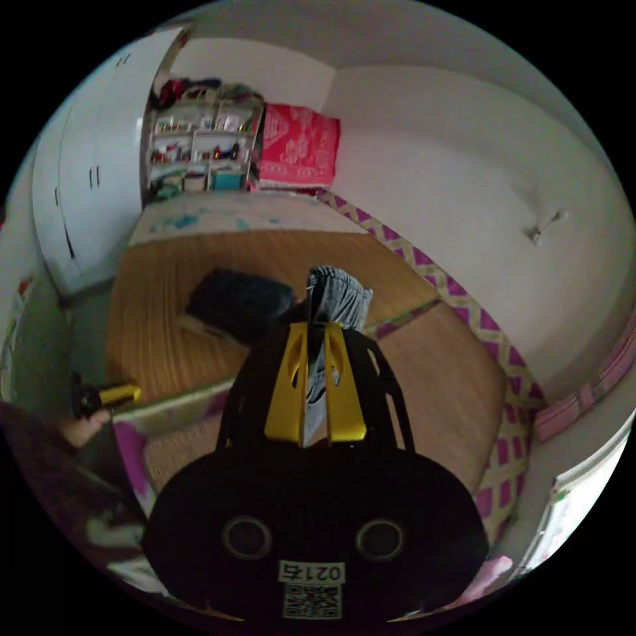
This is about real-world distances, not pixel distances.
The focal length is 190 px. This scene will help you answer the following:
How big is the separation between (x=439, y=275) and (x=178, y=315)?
71.60 inches

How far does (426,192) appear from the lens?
1270 millimetres

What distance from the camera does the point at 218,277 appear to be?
619mm

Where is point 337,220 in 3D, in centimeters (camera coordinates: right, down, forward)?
(17.8, -102.7, 176.2)

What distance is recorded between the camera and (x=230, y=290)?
1.984 feet

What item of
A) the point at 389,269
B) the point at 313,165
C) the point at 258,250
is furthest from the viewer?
the point at 313,165

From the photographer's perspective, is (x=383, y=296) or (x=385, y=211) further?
(x=385, y=211)

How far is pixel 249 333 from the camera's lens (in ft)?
1.845

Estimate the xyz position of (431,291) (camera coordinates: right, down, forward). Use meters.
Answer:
(0.898, -0.244, 1.350)

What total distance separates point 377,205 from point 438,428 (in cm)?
197.0

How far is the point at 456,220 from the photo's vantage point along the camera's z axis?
46.11 inches

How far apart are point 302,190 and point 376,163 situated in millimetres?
978

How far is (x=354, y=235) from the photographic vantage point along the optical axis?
160.6 cm

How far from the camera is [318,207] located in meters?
1.957

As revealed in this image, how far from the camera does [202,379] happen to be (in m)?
0.452

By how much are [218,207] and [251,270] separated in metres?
1.031

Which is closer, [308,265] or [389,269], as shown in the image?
[308,265]

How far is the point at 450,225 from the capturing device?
4.037ft

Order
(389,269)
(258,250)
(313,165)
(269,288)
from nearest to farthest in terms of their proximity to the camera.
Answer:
(269,288), (258,250), (389,269), (313,165)

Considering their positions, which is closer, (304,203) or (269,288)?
(269,288)

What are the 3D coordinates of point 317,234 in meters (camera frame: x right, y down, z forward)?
(-0.019, -0.674, 1.364)

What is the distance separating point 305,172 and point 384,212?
106.7 cm

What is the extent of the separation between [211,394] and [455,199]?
1.966 m
